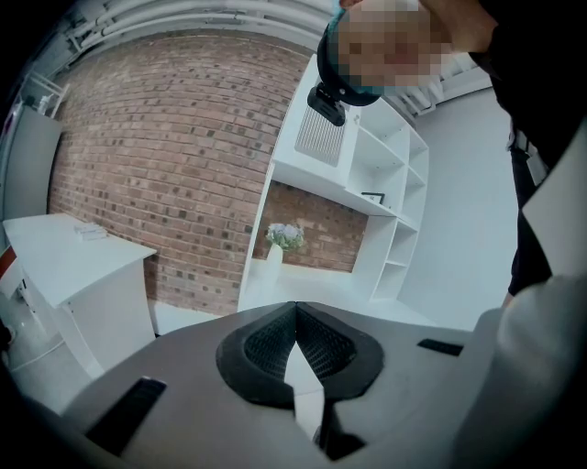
The surface at <285, 127> is at a depth of 39.0 centimeters.
Measured from the camera, the surface at <396, 173> is 62.5 centimeters away.
Along the camera's viewing axis, the surface at <221, 200> is 63.4 centimeters out.
